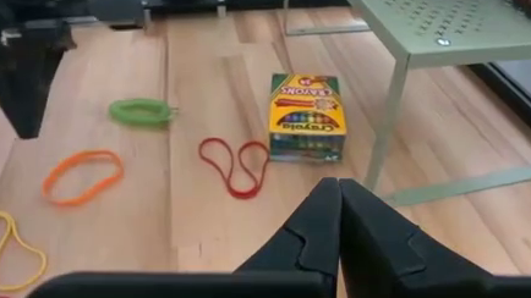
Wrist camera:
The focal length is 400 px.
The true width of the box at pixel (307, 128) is 2.8 in.
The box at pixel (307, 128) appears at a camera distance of 14.8 in.
